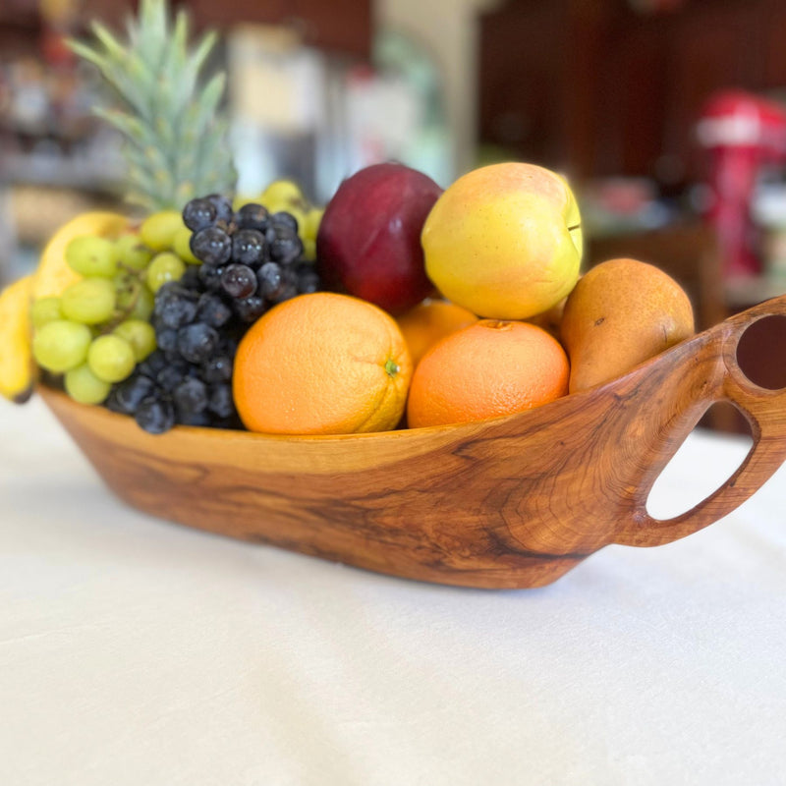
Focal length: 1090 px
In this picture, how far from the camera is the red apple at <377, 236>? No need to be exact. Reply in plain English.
That's 58 cm.
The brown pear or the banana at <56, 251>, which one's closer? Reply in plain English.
The brown pear, by the look of it.
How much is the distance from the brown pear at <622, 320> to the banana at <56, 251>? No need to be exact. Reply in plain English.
35 cm
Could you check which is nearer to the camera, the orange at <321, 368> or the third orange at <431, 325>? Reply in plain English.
That would be the orange.
